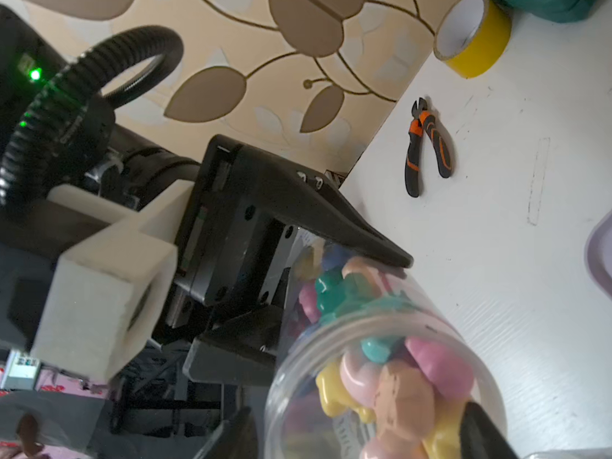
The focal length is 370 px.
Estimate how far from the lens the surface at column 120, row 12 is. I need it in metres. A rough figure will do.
0.57 m
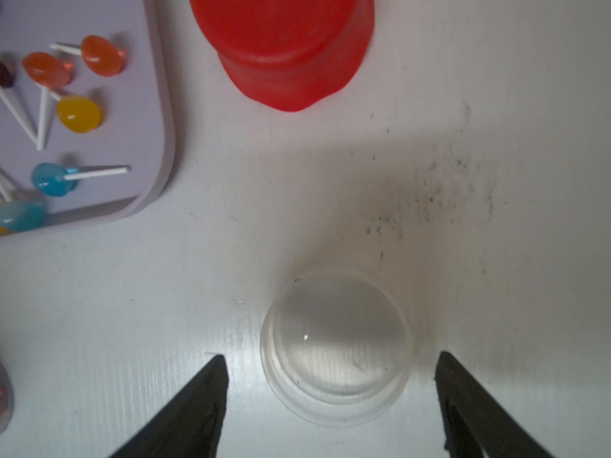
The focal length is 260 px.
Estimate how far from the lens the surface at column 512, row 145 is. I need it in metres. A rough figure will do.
0.10 m
